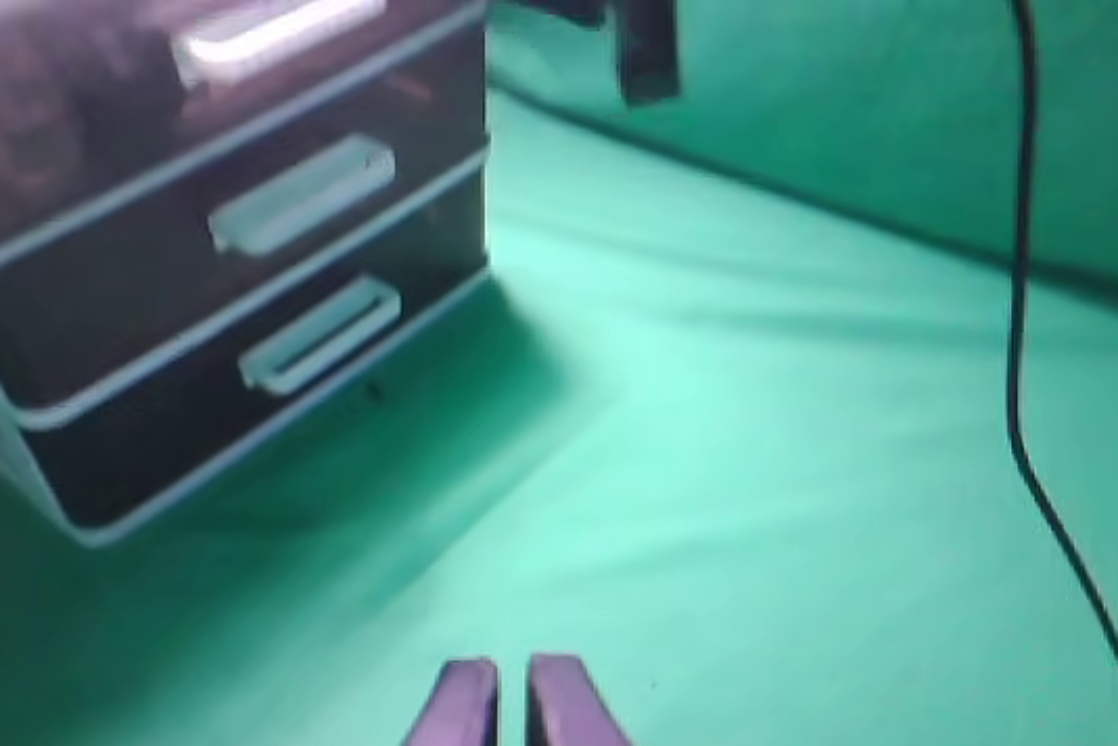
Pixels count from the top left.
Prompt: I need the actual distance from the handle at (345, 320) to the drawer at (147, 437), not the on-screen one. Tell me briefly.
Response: distance from the handle at (345, 320) to the drawer at (147, 437) is roughly 13.6 cm

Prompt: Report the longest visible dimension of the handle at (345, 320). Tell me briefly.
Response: The real-world length of the handle at (345, 320) comes to approximately 10.9 cm.

